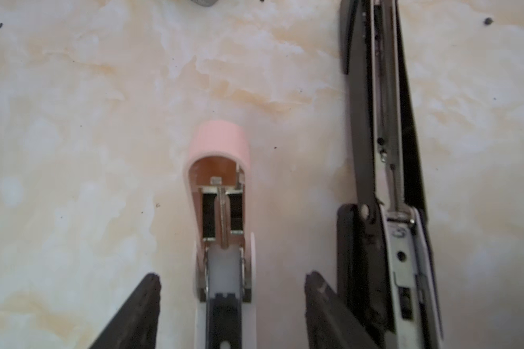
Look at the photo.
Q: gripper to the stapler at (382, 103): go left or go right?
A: right
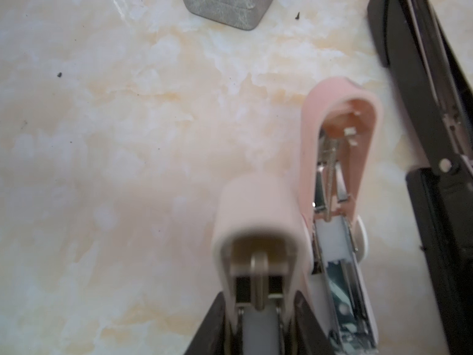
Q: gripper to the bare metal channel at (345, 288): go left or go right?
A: right
